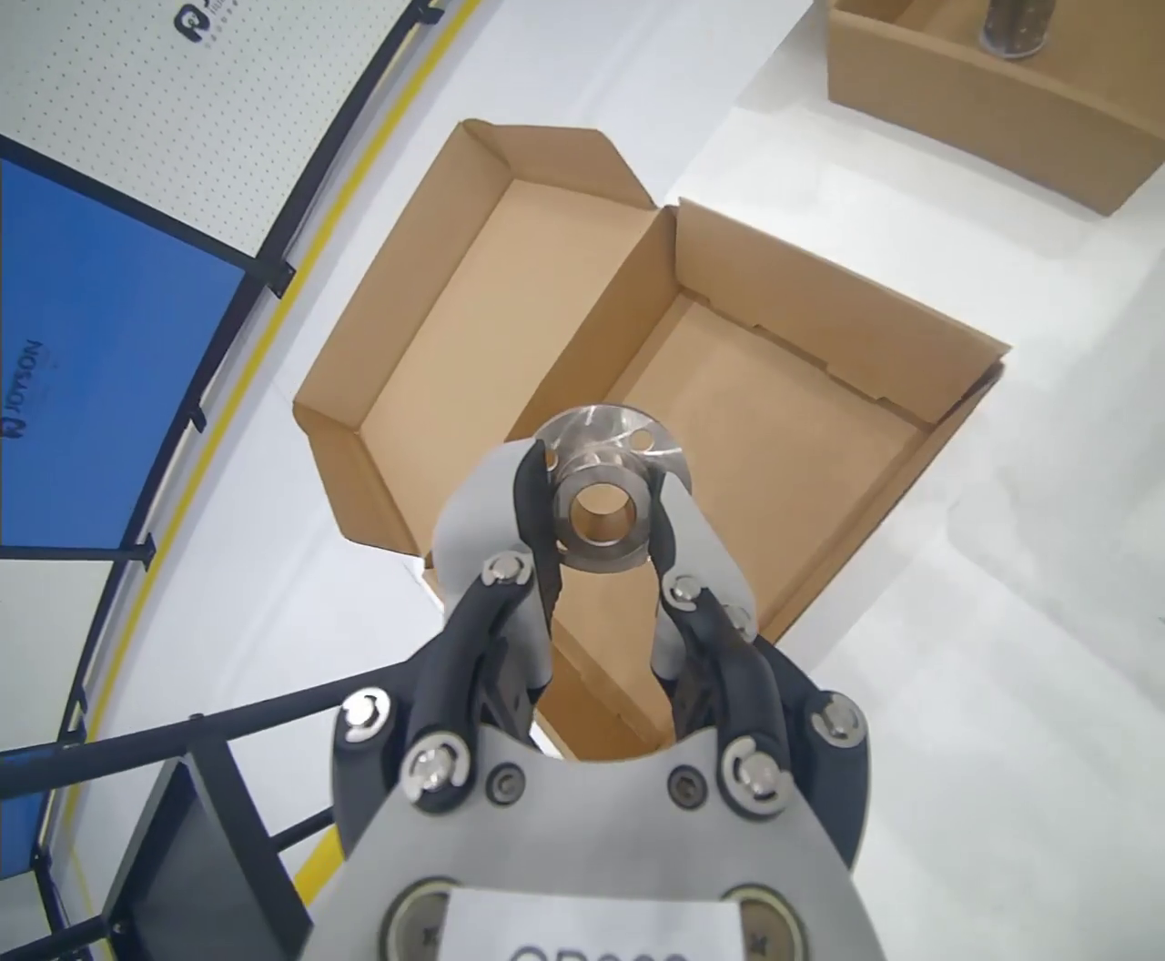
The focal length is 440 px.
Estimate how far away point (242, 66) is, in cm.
101.4
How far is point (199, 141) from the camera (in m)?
1.040
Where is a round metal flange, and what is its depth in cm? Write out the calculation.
Pixel: (596, 445)
Opposite edges: (601, 404), (636, 565)
Apparent span = √((636 − 601)² + (565 − 404)²) = 165 px
Actual span ≈ 5.0 cm
Depth = focal length × actual span ÷ apparent span = 440 × 5.0 ÷ 165 = 13.3 cm
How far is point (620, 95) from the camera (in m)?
0.847
